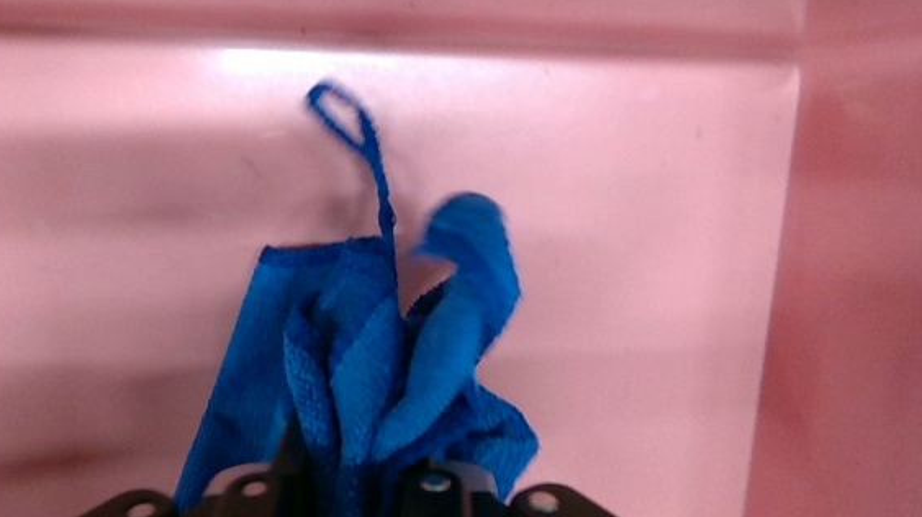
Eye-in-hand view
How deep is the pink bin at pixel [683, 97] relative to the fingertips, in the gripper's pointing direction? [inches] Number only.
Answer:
1.4
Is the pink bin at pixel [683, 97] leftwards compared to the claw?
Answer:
no
